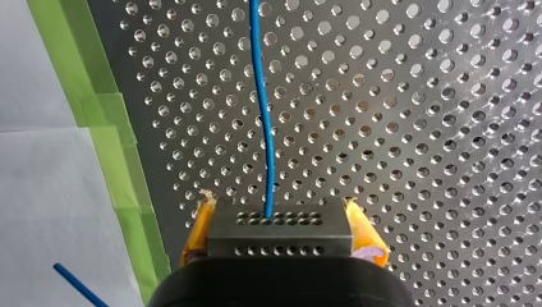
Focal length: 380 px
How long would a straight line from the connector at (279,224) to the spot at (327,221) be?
1.4 cm
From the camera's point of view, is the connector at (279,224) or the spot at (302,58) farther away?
the spot at (302,58)
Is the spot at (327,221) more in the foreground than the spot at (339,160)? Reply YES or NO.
YES
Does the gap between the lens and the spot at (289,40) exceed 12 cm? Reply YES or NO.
YES
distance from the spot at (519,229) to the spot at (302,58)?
22.1 cm
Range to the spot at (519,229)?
31.0 cm
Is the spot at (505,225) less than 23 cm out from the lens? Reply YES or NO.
NO
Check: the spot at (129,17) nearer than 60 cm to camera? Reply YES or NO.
YES
